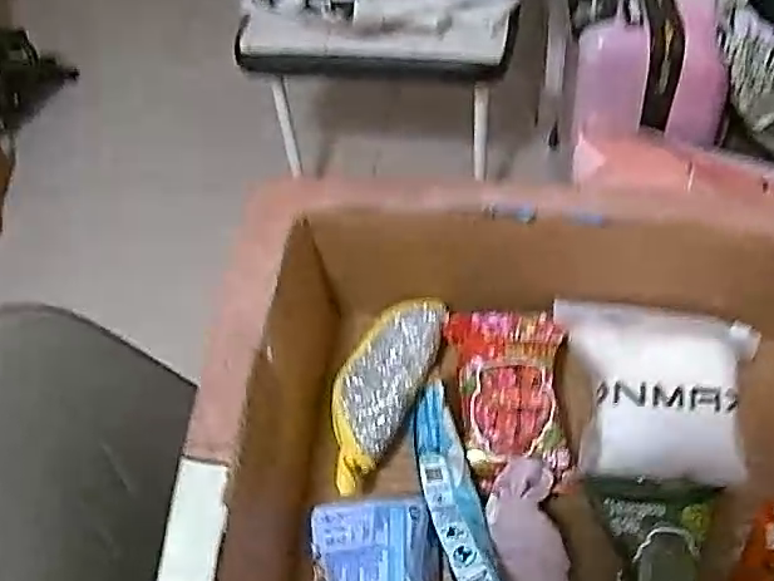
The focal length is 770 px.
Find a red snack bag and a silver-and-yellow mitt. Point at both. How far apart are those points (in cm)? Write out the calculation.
Red snack bag: at (509, 403), depth ≈ 45.4 cm
Silver-and-yellow mitt: at (384, 372), depth ≈ 45.9 cm
Difference across the image ≈ 7.7 cm
Depth difference = 45.9 − 45.4 = 0.5 cm
Straight-line distance = √(difference across the image² + depth difference²) = √(7.7² + 0.5²) = 7.7 cm
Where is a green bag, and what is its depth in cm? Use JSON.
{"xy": [657, 579], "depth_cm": 38.5}
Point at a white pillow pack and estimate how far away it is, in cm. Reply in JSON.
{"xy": [666, 403], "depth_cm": 42.3}
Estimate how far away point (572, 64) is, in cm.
107.9
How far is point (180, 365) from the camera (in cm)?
133.9
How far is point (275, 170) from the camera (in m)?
1.532
